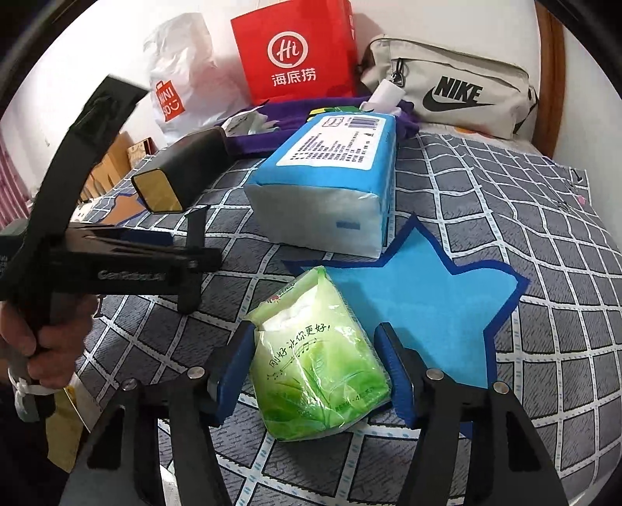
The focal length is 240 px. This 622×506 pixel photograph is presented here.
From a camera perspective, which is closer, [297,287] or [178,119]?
[297,287]

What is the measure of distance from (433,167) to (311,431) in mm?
266

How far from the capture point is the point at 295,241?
172 millimetres

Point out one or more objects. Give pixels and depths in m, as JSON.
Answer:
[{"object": "grey checked cover", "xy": [486, 187], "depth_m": 0.190}, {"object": "big blue tissue pack", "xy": [331, 175], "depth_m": 0.132}, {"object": "blue star cutout", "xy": [428, 296], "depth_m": 0.131}]

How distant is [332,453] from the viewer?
8.2cm

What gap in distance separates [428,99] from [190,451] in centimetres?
49.8

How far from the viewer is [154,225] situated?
237 mm

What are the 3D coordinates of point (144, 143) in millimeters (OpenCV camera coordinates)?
(-664, -471, 662)

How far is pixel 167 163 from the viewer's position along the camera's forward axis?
0.21 meters

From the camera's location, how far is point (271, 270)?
163 millimetres

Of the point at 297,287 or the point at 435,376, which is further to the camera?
the point at 297,287

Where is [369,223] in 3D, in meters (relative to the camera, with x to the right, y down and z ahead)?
(0.032, -0.024, 0.137)

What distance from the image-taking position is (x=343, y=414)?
0.08m

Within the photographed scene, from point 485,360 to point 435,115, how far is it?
0.42m

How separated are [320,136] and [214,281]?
14.0cm

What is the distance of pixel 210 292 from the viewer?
6.22 inches

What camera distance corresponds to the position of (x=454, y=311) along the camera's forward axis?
119mm

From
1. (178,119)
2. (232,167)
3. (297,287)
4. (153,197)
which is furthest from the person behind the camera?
(178,119)
